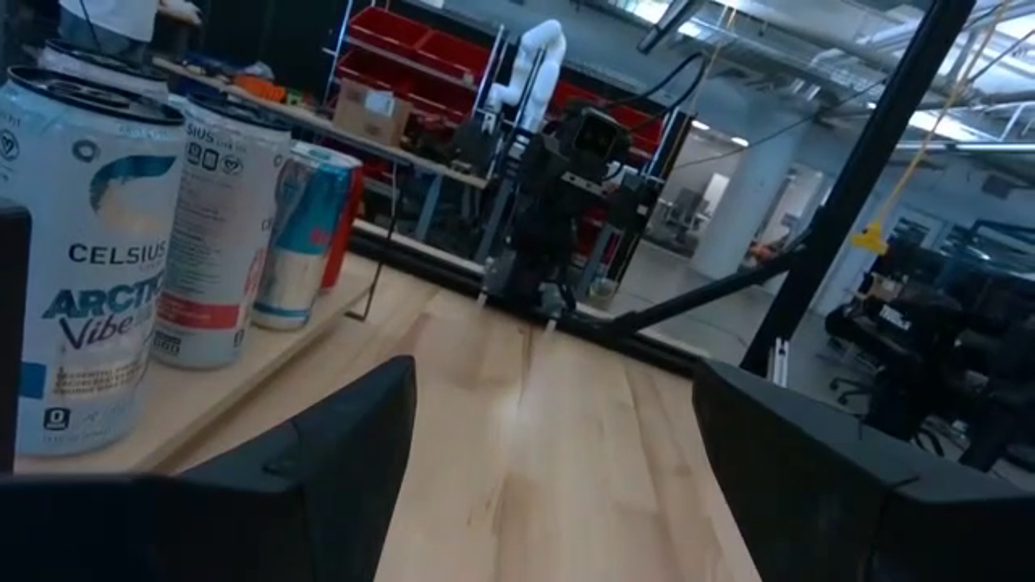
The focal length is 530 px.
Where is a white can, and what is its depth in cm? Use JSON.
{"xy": [238, 143], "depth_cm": 27.4}
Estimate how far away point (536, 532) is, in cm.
35.9
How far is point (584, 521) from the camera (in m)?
0.389
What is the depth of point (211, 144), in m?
0.271
